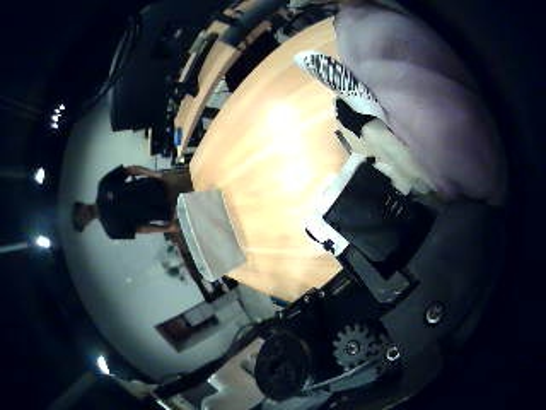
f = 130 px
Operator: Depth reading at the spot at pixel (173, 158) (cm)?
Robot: approximately 208.7 cm
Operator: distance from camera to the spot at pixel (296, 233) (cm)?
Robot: approximately 30.8 cm
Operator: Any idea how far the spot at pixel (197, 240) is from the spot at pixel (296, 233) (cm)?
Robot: approximately 32.8 cm
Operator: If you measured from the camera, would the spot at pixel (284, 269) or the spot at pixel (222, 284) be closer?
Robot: the spot at pixel (284, 269)
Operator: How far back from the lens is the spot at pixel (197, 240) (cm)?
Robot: approximately 38.1 cm
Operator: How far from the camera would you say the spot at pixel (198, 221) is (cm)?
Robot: approximately 40.4 cm
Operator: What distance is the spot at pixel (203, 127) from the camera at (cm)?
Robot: approximately 198.8 cm
